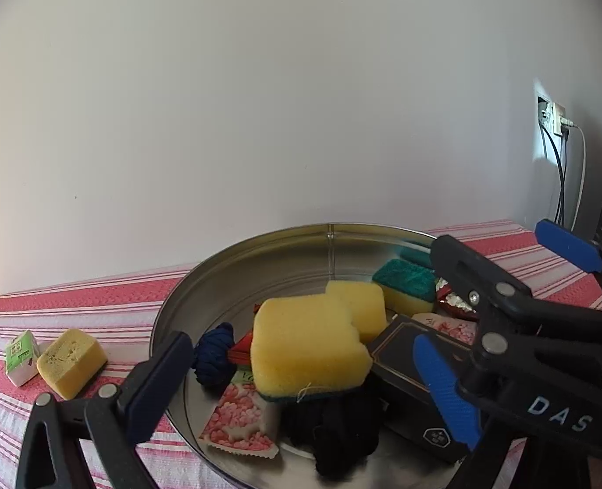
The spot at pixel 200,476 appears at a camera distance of 3.8 inches.
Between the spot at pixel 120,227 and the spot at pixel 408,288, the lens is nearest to the spot at pixel 408,288.
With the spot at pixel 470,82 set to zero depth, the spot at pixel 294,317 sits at -6.5 inches.
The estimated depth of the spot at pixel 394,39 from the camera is 10.1 inches.
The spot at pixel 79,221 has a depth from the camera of 10.9 inches.
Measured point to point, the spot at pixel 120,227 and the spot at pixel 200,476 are 12.1 inches apart.
